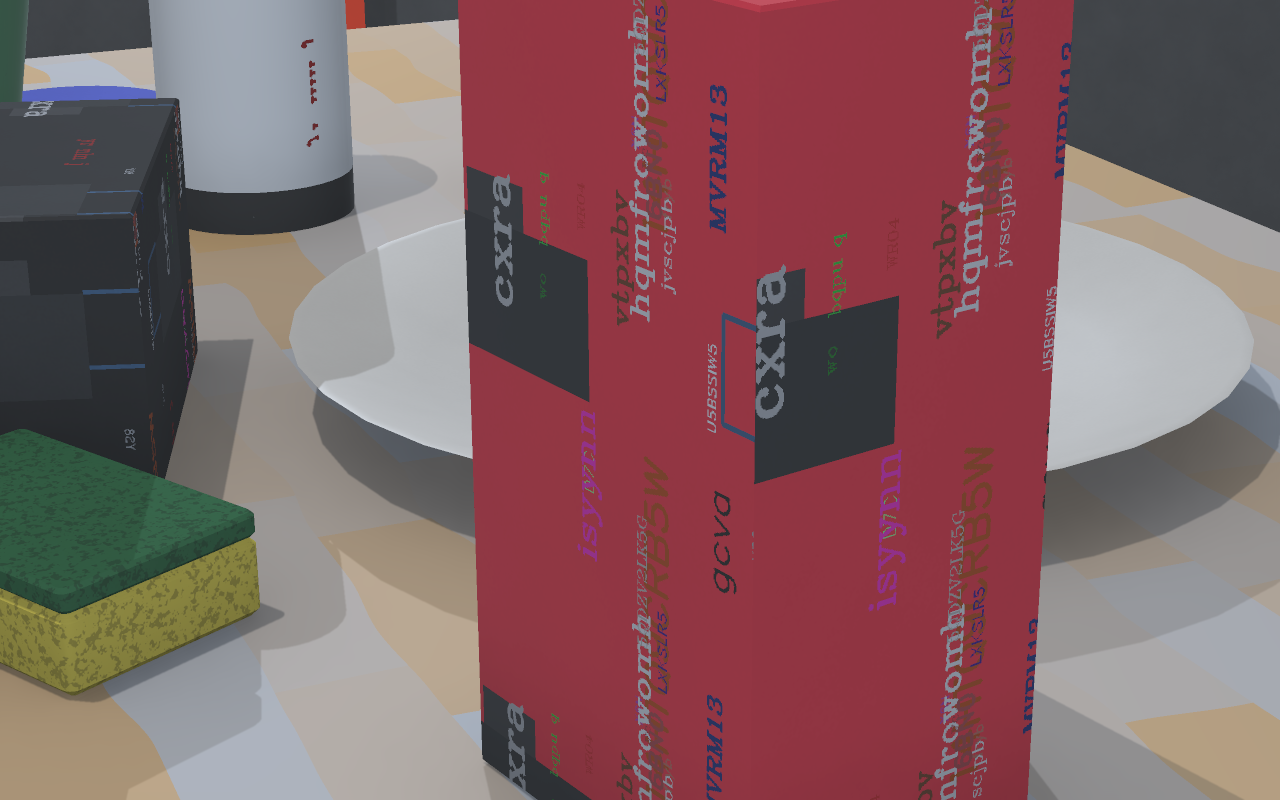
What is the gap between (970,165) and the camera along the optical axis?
15.58 inches

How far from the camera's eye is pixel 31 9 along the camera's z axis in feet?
11.887

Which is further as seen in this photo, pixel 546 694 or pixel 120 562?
pixel 120 562

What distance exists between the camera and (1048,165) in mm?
407

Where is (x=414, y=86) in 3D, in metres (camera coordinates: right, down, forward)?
(-0.098, -0.136, 1.043)

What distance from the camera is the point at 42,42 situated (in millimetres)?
3638

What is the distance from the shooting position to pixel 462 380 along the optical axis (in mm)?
675

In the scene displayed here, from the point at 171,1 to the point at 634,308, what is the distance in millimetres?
453

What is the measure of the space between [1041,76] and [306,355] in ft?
0.970

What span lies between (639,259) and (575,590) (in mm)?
72

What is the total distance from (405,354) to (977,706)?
11.17 inches

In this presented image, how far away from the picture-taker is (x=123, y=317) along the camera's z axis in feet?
1.923

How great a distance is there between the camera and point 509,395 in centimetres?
44.5

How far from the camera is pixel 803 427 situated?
0.390 m

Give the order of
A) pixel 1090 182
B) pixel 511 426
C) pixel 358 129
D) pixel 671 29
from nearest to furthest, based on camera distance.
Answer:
pixel 671 29
pixel 511 426
pixel 1090 182
pixel 358 129

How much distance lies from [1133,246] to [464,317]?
0.206 m

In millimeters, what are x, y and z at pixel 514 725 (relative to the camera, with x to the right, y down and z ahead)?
(-25, 64, 470)

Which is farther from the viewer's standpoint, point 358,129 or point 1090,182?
point 358,129

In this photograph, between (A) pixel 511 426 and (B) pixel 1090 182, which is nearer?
(A) pixel 511 426

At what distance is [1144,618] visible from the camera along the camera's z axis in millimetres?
545

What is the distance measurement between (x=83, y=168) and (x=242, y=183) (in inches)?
8.26

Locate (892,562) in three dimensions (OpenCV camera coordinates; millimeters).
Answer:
(43, 28, 412)

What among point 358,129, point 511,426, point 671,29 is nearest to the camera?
point 671,29
